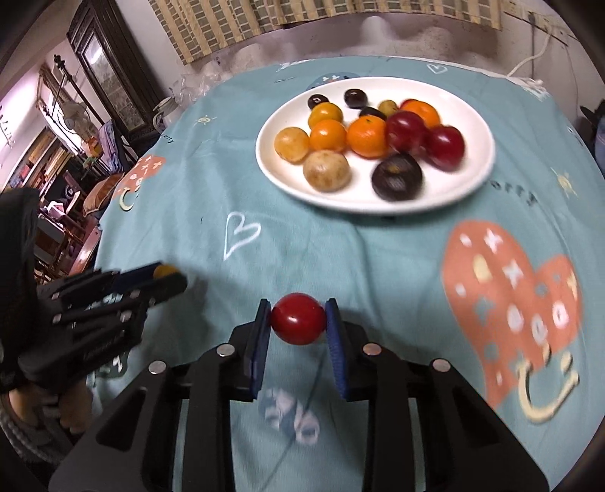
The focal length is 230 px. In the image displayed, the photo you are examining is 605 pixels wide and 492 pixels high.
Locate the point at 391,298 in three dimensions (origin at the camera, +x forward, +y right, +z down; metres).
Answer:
(0.146, 0.062, 0.035)

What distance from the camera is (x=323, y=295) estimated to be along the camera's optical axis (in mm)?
163

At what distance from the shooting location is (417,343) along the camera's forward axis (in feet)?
0.413

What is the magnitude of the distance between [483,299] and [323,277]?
120mm

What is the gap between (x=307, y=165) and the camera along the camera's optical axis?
0.625 feet

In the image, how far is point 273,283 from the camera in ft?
0.590

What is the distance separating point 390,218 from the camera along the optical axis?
0.176 metres

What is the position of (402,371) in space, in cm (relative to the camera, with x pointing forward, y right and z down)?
(6.3, 3.4, 4.1)

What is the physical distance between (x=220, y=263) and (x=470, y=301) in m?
0.208

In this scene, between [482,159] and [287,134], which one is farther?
[287,134]

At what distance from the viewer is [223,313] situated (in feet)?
0.590

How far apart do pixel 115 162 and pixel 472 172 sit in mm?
2091

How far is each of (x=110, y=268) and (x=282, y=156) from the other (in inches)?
11.52

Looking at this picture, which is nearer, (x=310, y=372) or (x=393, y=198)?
(x=310, y=372)

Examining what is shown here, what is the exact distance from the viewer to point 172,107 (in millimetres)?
760

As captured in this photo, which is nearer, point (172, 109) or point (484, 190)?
point (484, 190)

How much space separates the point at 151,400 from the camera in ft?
0.154

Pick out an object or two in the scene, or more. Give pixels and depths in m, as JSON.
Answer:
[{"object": "red cherry tomato", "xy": [298, 318], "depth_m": 0.111}]
